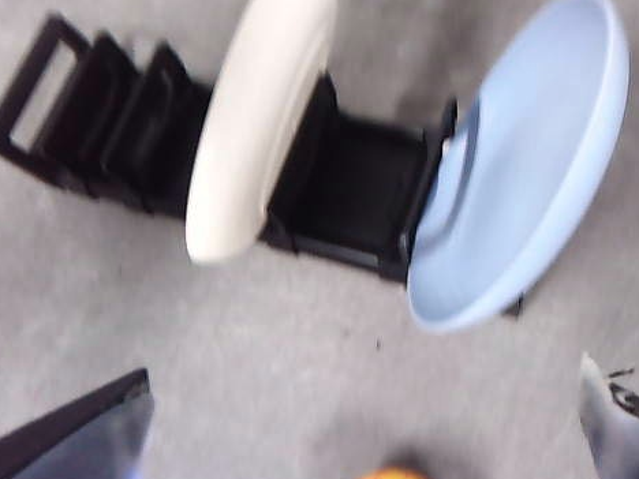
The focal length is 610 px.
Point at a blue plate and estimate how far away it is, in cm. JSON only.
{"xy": [526, 160], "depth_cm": 35.6}
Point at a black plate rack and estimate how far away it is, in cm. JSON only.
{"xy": [350, 195], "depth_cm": 45.3}
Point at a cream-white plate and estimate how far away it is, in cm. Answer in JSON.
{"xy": [264, 100], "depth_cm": 29.7}
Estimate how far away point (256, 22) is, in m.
0.29
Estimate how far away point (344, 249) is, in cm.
42.9
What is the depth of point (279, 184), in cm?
38.4
